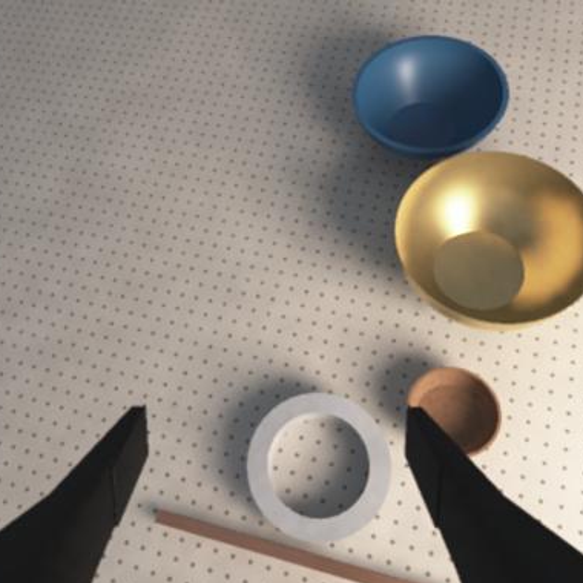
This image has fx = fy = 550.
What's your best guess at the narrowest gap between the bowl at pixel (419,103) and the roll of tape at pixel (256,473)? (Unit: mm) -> 219
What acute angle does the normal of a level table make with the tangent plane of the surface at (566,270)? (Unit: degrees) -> 34
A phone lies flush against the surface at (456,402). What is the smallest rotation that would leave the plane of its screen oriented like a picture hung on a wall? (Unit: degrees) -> 90
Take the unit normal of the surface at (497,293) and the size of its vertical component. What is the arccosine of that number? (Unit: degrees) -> 0
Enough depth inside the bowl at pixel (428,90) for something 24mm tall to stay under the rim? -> yes
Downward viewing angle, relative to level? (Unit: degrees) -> 65
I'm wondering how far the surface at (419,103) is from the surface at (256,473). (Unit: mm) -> 391
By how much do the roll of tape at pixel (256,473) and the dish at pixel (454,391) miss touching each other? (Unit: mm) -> 21
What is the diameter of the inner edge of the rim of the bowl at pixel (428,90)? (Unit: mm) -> 129
